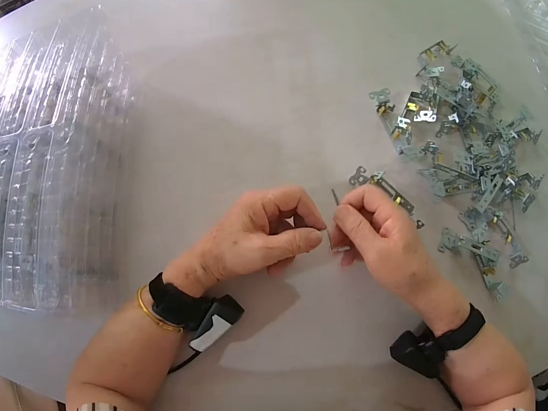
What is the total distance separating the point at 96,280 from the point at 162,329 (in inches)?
3.59

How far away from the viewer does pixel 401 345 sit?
0.299 meters

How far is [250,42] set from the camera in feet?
1.450

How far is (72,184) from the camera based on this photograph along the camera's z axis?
268mm

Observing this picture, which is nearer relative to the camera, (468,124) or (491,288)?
(491,288)

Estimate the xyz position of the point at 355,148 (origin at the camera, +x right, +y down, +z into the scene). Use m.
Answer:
(0.106, -0.074, 0.389)

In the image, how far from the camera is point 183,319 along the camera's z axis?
30.4cm

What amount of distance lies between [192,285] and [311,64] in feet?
1.135

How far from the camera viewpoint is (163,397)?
323mm

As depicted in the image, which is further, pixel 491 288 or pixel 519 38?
pixel 519 38

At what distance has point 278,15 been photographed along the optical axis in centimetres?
46.2

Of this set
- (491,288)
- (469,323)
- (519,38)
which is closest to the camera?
(469,323)

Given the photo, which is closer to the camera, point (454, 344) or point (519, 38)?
point (454, 344)

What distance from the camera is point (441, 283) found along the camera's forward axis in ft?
0.864

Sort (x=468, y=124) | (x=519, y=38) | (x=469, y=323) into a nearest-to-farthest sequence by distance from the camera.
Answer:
(x=469, y=323), (x=468, y=124), (x=519, y=38)

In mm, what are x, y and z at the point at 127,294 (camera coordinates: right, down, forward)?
(-188, 118, 356)

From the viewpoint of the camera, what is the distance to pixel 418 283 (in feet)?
0.865

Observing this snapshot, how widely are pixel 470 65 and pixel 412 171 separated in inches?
9.20

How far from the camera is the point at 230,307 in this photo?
312mm

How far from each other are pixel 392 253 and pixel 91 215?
0.308 m

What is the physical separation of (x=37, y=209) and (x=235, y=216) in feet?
0.670

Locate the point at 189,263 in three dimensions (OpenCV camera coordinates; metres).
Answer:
(-0.082, 0.057, 0.292)

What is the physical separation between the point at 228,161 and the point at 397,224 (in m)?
0.221
